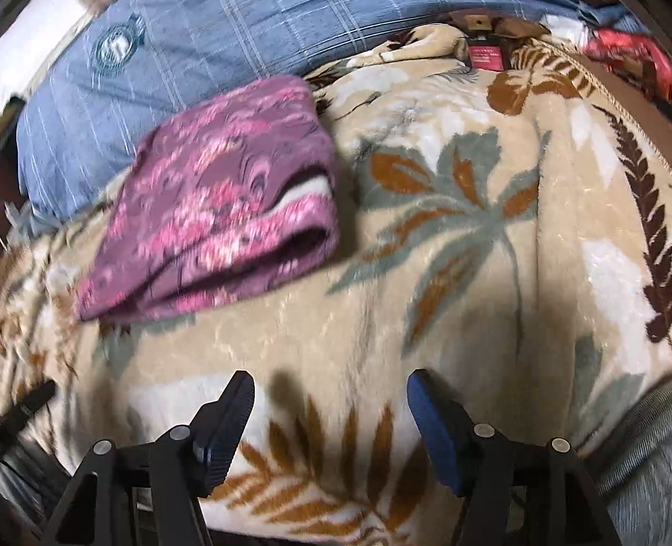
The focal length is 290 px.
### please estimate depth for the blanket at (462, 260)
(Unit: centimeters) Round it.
12cm

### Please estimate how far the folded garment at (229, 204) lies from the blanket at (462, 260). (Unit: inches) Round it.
5in

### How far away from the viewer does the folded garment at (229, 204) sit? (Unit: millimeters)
146mm

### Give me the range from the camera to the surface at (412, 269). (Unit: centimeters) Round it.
13cm

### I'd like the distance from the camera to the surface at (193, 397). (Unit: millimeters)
139mm

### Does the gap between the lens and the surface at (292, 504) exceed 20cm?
no

